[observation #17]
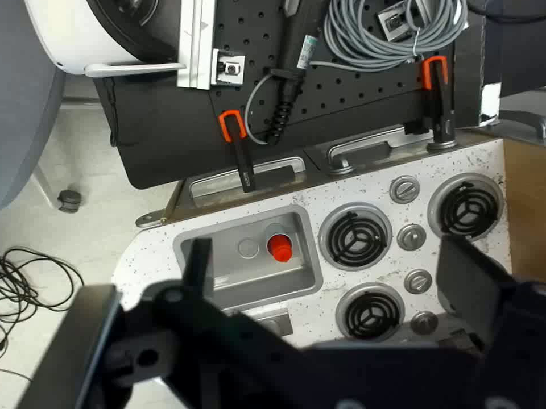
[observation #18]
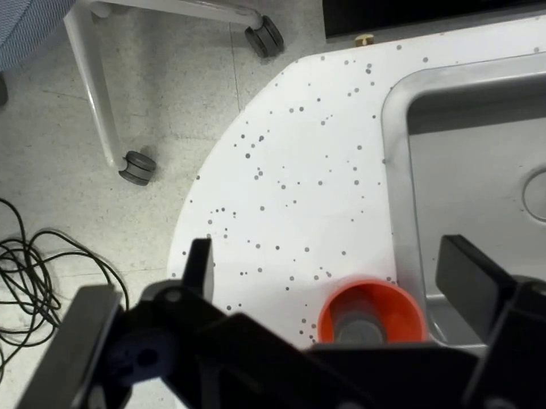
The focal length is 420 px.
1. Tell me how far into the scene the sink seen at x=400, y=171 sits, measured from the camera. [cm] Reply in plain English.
Approximately 26.5 cm.
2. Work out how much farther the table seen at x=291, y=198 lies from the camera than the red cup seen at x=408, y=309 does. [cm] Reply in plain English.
Estimated 4.3 cm.
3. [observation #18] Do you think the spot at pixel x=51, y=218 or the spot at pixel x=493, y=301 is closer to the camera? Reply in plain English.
Should be the spot at pixel x=493, y=301.
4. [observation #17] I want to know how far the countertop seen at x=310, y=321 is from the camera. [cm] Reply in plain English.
Estimated at 81.4 cm.
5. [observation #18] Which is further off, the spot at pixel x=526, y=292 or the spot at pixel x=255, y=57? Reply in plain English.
Looks like the spot at pixel x=255, y=57.
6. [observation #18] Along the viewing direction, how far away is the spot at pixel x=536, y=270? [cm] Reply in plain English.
32.5 cm.
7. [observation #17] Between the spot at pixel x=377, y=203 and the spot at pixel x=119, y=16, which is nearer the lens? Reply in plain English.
the spot at pixel x=119, y=16
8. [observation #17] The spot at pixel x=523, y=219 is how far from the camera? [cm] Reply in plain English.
Roughly 73.0 cm.
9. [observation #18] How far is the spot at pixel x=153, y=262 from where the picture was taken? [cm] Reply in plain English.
Depth: 90.5 cm.
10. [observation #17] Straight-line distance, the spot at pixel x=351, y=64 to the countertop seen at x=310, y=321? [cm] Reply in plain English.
I'd say 49.8 cm.
